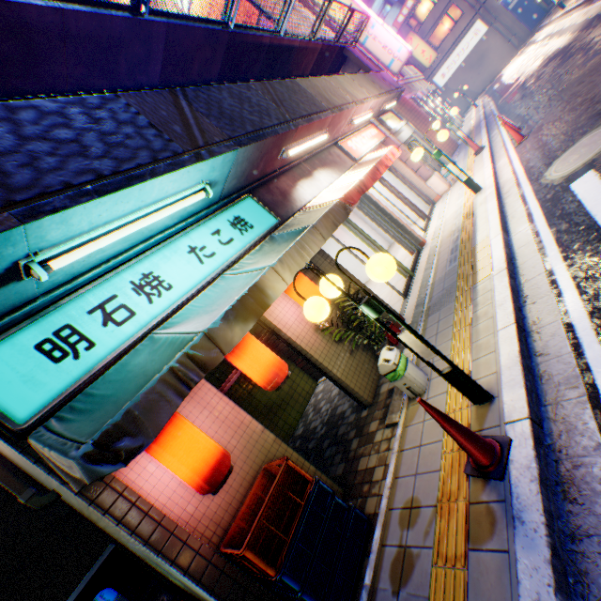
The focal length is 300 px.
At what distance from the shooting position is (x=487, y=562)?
7.13ft

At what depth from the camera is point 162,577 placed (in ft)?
18.0

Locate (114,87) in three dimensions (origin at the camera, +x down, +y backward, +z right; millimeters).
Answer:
(-3973, -5613, -3482)

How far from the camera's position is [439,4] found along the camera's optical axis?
32.1 metres

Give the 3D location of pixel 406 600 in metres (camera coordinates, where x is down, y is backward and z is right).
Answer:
(2.46, -2.47, 0.87)

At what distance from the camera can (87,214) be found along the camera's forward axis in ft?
8.84

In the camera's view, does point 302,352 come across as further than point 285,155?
No

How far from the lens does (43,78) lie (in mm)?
4570

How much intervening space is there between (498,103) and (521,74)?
8.24ft

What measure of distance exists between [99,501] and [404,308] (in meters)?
6.30

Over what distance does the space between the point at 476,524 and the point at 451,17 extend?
1846 inches

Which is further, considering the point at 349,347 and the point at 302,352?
the point at 349,347

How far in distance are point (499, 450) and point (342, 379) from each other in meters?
2.78

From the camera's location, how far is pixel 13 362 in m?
2.56

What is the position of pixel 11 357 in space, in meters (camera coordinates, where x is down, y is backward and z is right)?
(0.49, -2.57, -2.47)

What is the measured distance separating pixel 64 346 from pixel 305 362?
20.8 ft

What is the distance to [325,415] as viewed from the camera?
666 centimetres

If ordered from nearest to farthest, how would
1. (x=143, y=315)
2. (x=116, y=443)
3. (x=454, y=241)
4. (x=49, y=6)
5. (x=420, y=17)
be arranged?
1. (x=116, y=443)
2. (x=143, y=315)
3. (x=49, y=6)
4. (x=454, y=241)
5. (x=420, y=17)

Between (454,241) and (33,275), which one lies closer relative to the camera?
(33,275)

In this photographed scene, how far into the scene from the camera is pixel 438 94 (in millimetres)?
28422

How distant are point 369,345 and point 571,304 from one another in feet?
10.6

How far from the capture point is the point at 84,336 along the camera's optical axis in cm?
292

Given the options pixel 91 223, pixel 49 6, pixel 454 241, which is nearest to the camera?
pixel 91 223
